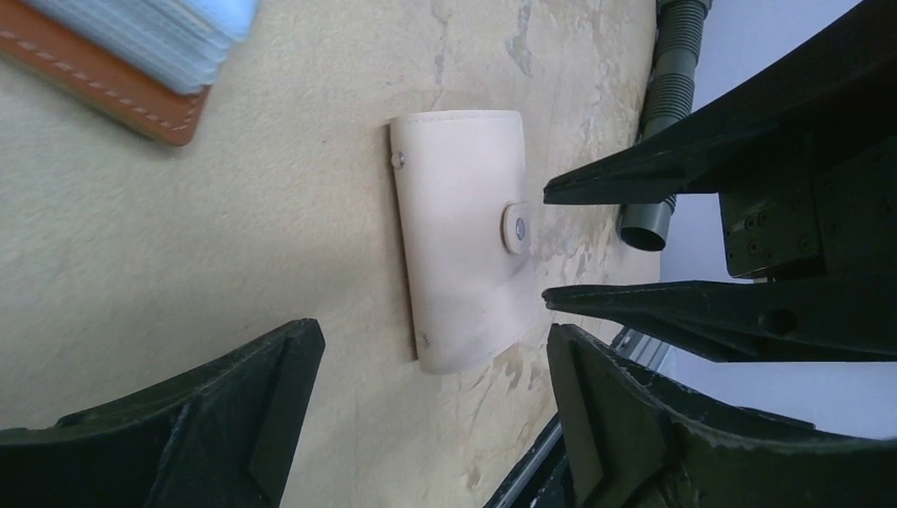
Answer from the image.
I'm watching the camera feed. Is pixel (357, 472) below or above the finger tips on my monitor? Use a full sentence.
In the picture, pixel (357, 472) is below the finger tips.
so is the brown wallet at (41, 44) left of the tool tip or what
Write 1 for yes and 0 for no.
1
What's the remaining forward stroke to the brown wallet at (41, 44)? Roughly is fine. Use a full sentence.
The remaining forward travel before the fingers are even with the brown wallet at (41, 44) is 1 centimeter.
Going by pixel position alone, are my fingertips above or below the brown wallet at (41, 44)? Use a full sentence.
The fingertips appear below the brown wallet at (41, 44) in the image.
